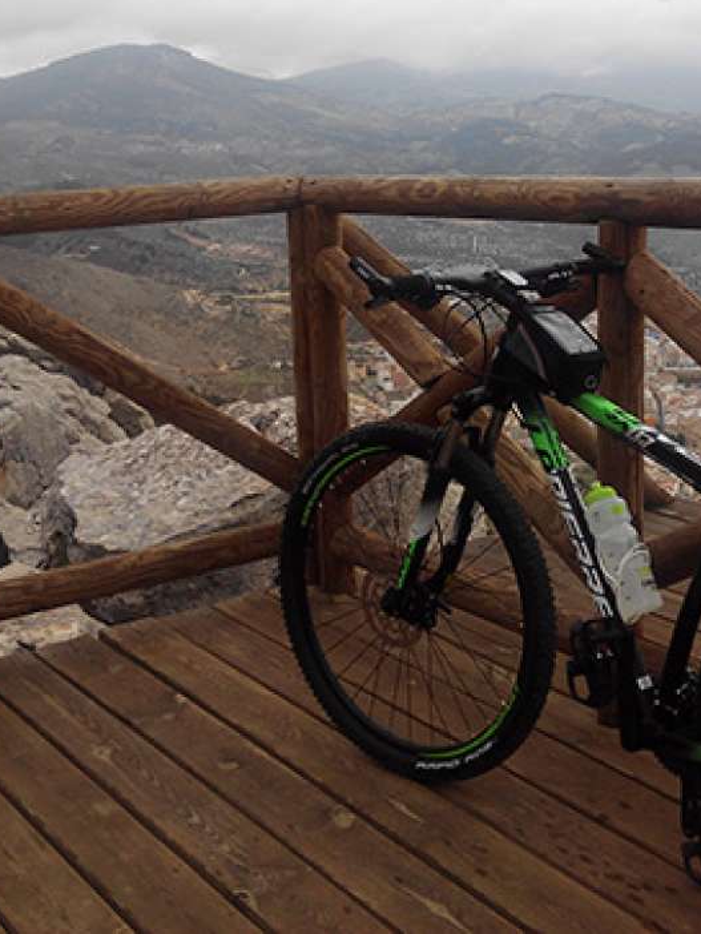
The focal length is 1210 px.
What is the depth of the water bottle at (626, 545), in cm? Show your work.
Edge pixels: (594, 482), (646, 616)
True size ~ 27.8 cm
Apparent size = sqrt((646 - 594)**2 + (616 - 482)**2) = 144 px
Depth = focal length * true size / apparent size = 1210 * 27.8 / 144 = 233.6 cm
